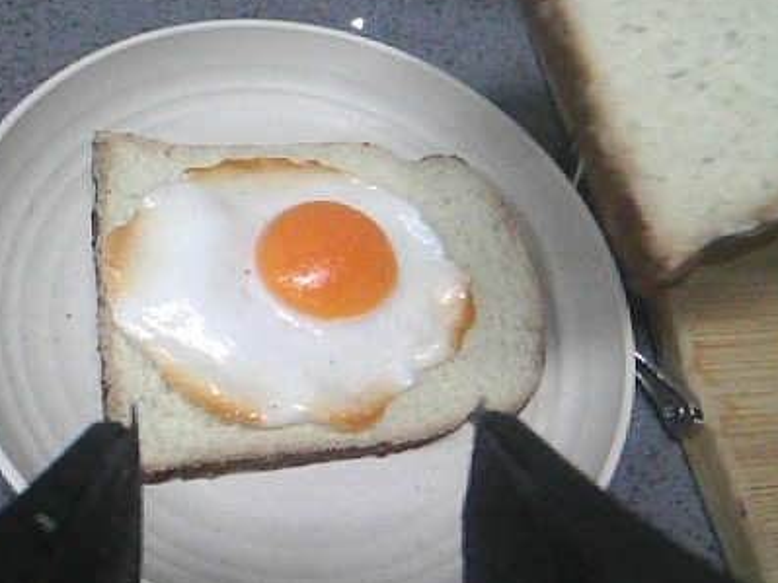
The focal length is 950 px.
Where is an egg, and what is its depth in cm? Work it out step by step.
Pixel: (283, 287)
Endpoints: (184, 176), (389, 403)
Apparent span = sqrt((389 - 184)**2 + (403 - 176)**2) = 306 px
Real span ~ 8.9 cm
Distance from the camera = focal length * real span / apparent span = 950 * 8.9 / 306 = 27.6 cm
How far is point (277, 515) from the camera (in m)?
0.258
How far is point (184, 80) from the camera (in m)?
0.317
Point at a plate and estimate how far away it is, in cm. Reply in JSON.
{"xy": [344, 550], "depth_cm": 25.4}
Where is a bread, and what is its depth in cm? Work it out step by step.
Pixel: (496, 371)
Endpoints: (99, 308), (541, 287)
Apparent span = sqrt((541 - 99)**2 + (308 - 287)**2) = 442 px
Real span ~ 13.5 cm
Distance from the camera = focal length * real span / apparent span = 950 * 13.5 / 442 = 29.0 cm
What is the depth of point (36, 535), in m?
0.087
